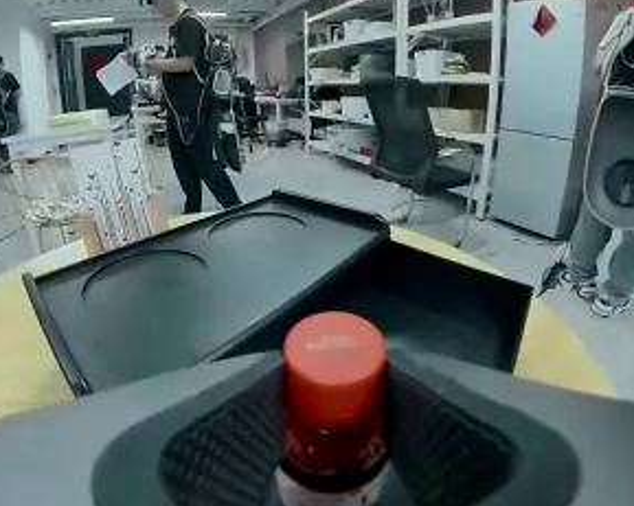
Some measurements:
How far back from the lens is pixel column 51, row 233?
around 208.1 centimetres
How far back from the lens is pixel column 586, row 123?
around 157.3 centimetres
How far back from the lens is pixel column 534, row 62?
around 158.2 centimetres
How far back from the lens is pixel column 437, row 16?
around 248.7 centimetres
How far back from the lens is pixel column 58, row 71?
around 412.7 centimetres
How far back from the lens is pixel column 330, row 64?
around 420.1 centimetres
